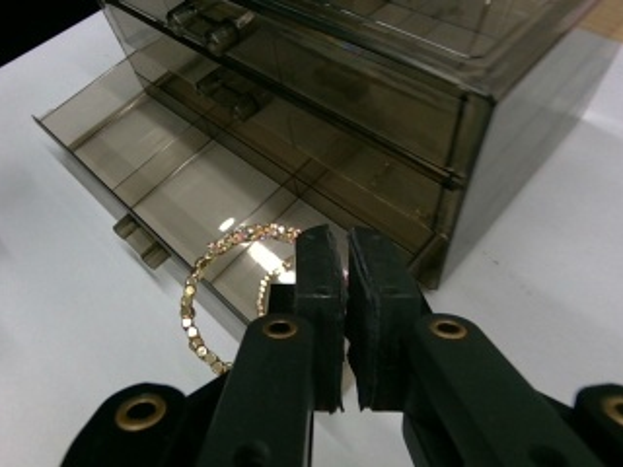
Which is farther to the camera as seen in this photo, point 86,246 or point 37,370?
point 86,246

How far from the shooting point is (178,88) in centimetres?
23.9

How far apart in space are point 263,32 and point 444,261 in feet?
0.35

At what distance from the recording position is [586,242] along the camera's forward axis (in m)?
0.19

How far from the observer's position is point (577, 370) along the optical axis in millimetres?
162

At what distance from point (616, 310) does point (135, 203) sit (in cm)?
23.4

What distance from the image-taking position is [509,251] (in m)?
0.19

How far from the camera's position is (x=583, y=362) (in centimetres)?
16.3

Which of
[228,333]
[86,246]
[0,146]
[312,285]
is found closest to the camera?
[312,285]

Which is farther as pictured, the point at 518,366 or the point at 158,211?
the point at 158,211

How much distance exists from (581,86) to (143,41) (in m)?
0.22

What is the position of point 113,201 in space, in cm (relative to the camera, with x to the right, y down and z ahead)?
(-11.3, -1.8, 23.9)

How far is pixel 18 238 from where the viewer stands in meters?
0.23

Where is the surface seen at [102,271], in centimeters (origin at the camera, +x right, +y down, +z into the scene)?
(-10.7, 1.9, 21.3)

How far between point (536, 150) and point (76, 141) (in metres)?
0.26

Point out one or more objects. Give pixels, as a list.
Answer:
- gold beaded bracelet [201,292]

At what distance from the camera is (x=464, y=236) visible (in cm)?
16.3

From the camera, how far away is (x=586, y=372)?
0.528ft
